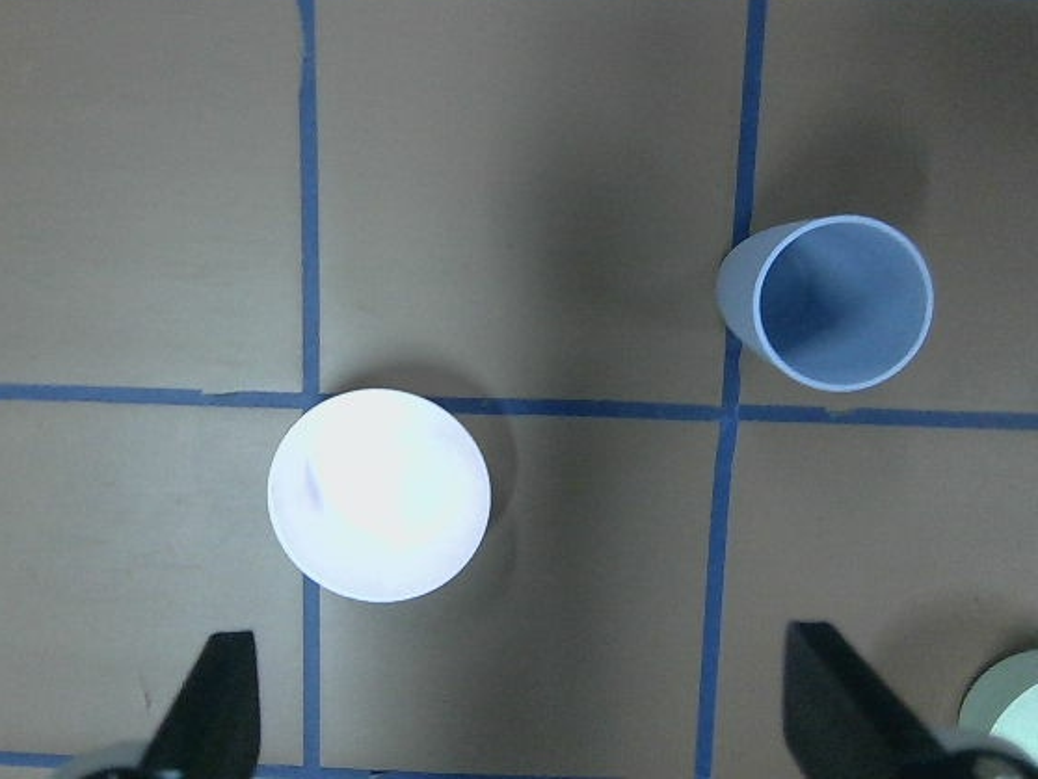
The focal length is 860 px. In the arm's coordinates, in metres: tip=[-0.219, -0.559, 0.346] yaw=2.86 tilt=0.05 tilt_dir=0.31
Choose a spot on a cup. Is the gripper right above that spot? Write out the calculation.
Cup: at (828, 296)
Going straight down, the gripper lands at: (494, 355)
Offset right in the picture: about 0.182 m
Offset up in the picture: about 0.035 m
Picture right, in the arm's axes = (cos(yaw), sin(yaw)) = (cos(2.86), sin(2.86)) = (-0.961, 0.278)
Picture up, in the arm's axes = (-sin(yaw), cos(yaw)) = (-0.278, -0.961)
Move = offset right * picture right + offset up * picture up = 0.182 * (-0.961, 0.278) + 0.035 * (-0.278, -0.961) = (-0.185, 0.017) m
Goal = tip + move = (-0.219, -0.559) + (-0.185, 0.017) = (-0.404, -0.542) m
Length of the move = sqrt((-0.185)^2 + 0.017^2) = 0.186 m
Lined up (within 0.02 m)? 0.186 >= 0.02, so no
